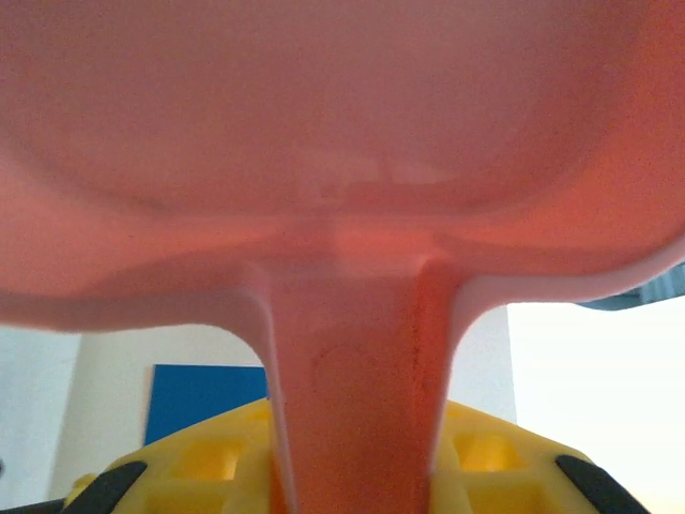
Query: Which of the dustpan @ (343, 139) and the surface at (110, 381) is at the front, depth-wise?
Result: the dustpan @ (343, 139)
Query: Give me the direct distance from the surface at (323, 353) to the dustpan @ (343, 139). In cm, please.
Result: 4.3 centimeters
Query: What depth would a depth sensor at the camera report for the surface at (214, 382) (cm)?
Result: 84.6 centimeters
Query: Which is further into the scene, the surface at (482, 192) or the surface at (606, 439)?
Result: the surface at (606, 439)
Query: What depth would a depth sensor at the camera report for the surface at (323, 353) (cm)?
Result: 6.4 centimeters
Query: Does the surface at (576, 34) lie beyond 5 centimeters of the camera?
Result: yep
Query: Quick sanity check: the surface at (636, 60) more than 20 centimeters out from the camera?
Result: nope
Query: distance the surface at (214, 382) and the surface at (636, 60)
In cm, please.
Result: 88.0 centimeters
